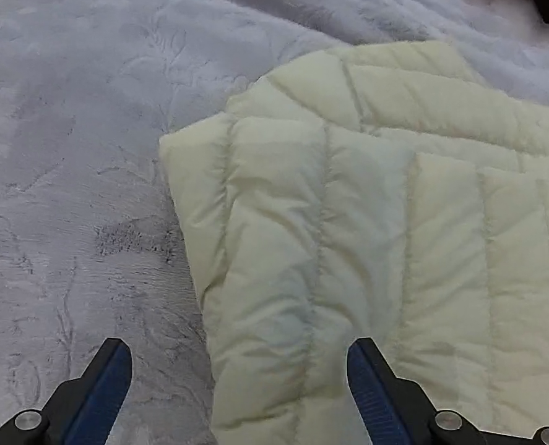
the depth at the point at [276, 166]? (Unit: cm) 14.9 cm
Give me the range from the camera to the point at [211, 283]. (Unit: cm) 12.4 cm
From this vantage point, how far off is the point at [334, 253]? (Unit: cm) 13.8 cm
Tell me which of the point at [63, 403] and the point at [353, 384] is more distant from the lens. the point at [353, 384]
